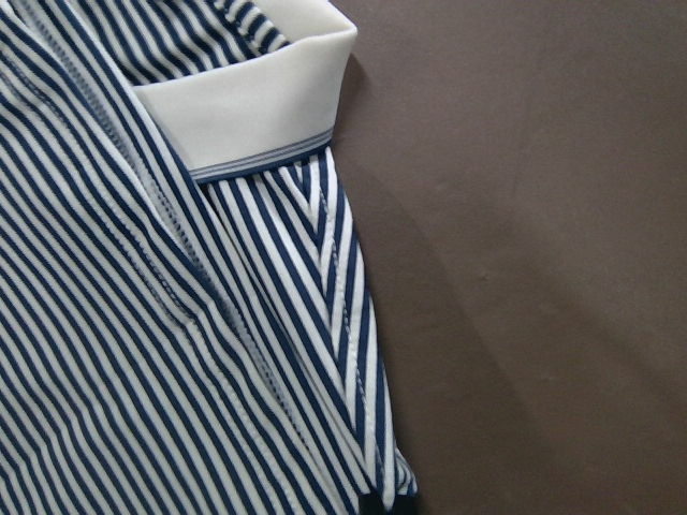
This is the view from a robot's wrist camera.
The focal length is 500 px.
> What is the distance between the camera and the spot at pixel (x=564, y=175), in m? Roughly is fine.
0.17 m
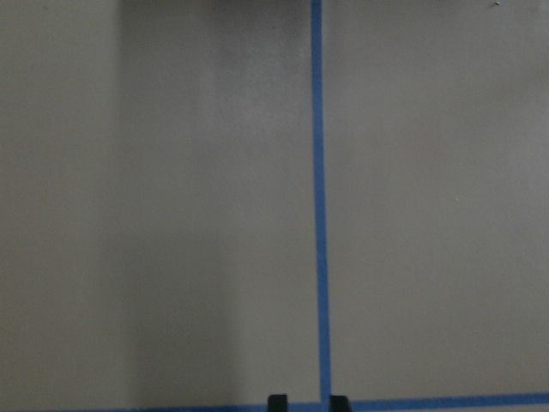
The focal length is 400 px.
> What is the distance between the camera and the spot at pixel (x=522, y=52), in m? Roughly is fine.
0.39 m
